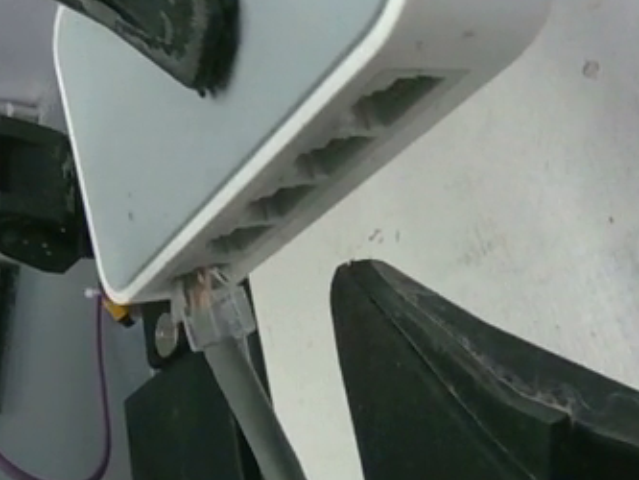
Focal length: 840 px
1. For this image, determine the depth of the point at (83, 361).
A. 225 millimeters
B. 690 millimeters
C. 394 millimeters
B
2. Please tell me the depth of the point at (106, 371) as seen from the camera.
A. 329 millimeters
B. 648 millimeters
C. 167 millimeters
B
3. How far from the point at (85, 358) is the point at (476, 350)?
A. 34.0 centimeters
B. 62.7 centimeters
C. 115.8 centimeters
B
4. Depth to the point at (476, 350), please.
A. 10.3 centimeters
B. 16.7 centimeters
A
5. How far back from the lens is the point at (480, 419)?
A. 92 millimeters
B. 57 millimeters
A
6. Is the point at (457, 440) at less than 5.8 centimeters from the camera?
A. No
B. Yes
A
